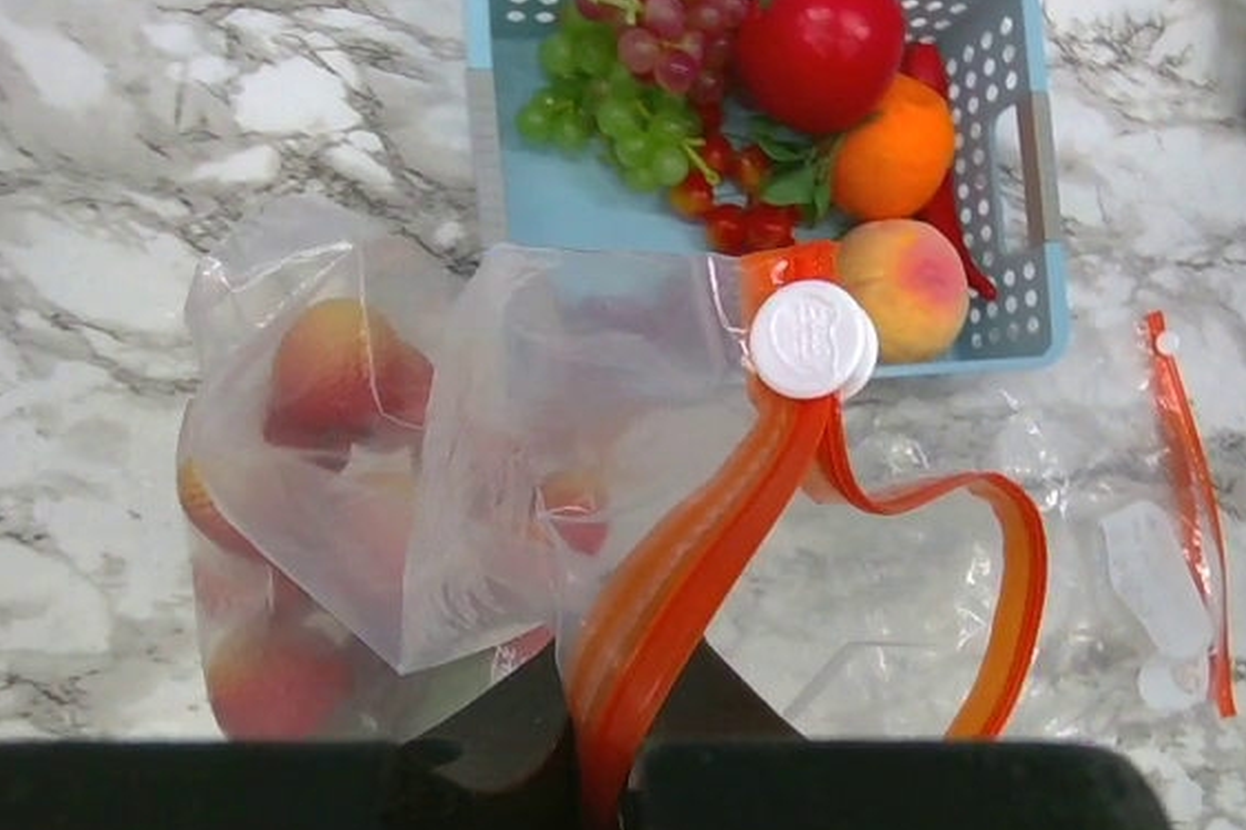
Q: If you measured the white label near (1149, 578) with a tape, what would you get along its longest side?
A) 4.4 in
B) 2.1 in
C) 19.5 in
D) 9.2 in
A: A)
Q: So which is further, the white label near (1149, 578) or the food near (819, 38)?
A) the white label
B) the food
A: A)
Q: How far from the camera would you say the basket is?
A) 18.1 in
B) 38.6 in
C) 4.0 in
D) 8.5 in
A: A)
